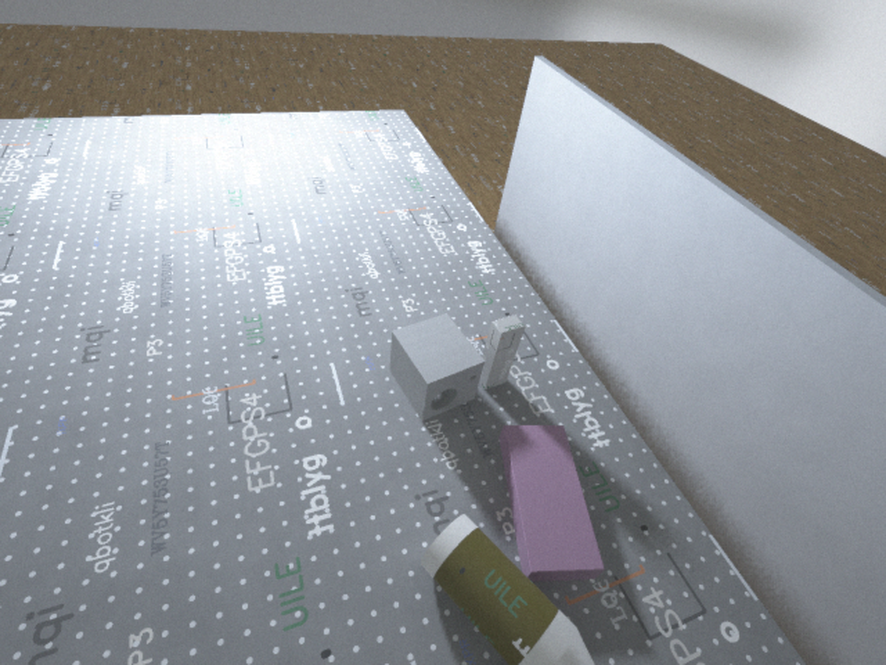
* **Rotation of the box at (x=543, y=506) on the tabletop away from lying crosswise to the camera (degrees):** 86
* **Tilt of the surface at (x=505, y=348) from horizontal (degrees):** 90
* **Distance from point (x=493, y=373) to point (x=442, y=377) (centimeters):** 8
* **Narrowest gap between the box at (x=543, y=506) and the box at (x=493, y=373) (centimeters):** 6
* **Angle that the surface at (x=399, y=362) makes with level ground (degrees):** 90
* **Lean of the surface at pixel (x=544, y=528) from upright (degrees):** 90
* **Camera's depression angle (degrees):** 46
